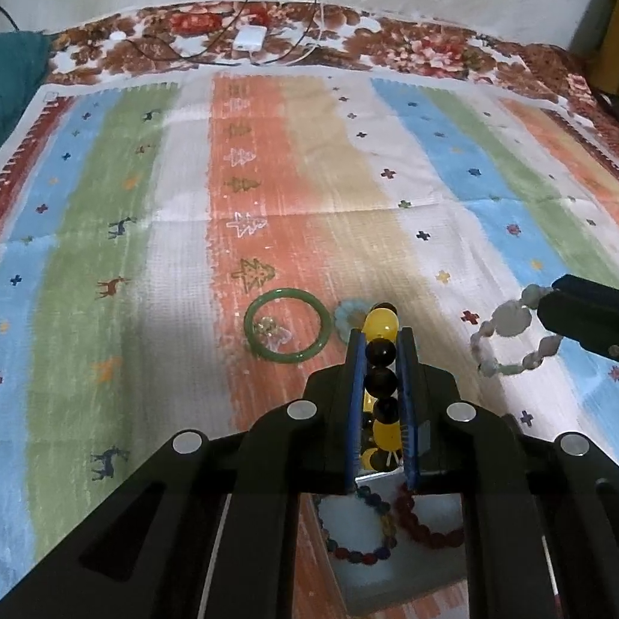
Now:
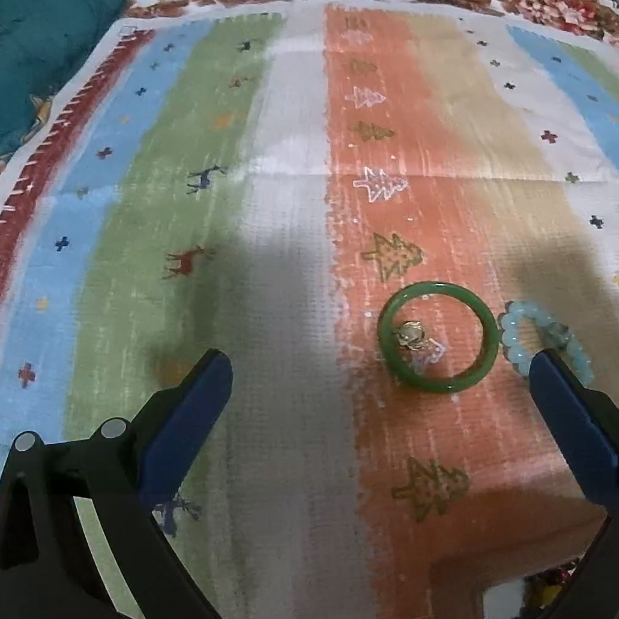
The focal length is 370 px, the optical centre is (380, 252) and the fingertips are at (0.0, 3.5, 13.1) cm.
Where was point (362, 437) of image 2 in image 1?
[235, 395]
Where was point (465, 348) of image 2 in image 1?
[307, 332]
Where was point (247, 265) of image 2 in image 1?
[152, 287]
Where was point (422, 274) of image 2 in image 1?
[275, 285]
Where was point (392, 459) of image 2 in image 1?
[257, 408]
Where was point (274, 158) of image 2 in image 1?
[168, 209]
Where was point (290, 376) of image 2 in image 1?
[184, 360]
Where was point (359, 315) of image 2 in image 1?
[230, 315]
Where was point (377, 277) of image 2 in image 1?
[242, 289]
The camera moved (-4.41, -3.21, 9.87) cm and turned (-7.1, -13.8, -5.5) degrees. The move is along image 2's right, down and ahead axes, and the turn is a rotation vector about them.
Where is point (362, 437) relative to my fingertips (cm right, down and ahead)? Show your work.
In image 1: (235, 395)
Lens distortion: large, but it has little effect on this depth
Corrected for the turn = (235, 395) rotated by (7.1, 13.8, 5.5) degrees = (324, 328)
Parallax in y = 328 - 437 = -109 px
Pixels from centre = 328 - 252 = 76 px
Depth = (focal length * move down - pixels from centre * move ahead) / parallax = (370 * (-3.21) - 76 * 9.87) / (-109) = (-1187.7 - 750.12) / (-109) = -1937.82 / (-109) = 17.8 cm
Right of the camera ≈ -0.9 cm
Down from the camera ≈ 9.8 cm
From the fingertips = (right, down, depth) - fingertips = (-0.9, 9.8, 17.8) - (0.0, 3.5, 13.1) = (-0.9, 6.3, 4.7) cm
Between the fingers? no
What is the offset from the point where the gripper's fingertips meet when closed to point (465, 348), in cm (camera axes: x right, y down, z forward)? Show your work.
In image 1: (307, 332)
Lens distortion: too large to triangulate
Depth by eye ≈ 22.0 cm
Right of the camera ≈ 5.3 cm
Down from the camera ≈ 6.0 cm
From the fingertips = (right, down, depth) - fingertips = (5.3, 6.0, 22.0) - (0.0, 3.5, 13.1) = (5.3, 2.5, 8.9) cm
Between the fingers? no
